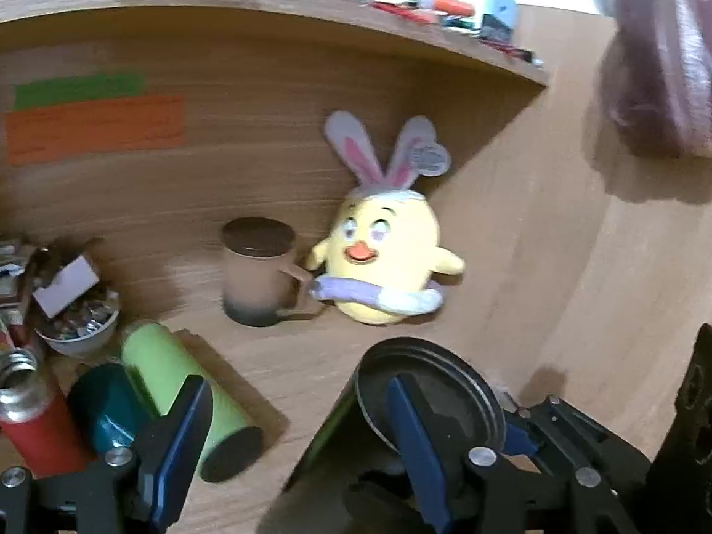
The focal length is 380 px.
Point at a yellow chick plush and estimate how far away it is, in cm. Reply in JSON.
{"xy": [382, 254], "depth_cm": 44.3}
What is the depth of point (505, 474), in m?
0.068
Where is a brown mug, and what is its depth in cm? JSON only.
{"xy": [258, 246], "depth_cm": 42.6}
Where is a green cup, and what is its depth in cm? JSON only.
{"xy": [156, 360], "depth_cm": 33.3}
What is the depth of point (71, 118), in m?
0.321
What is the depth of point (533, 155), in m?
0.343
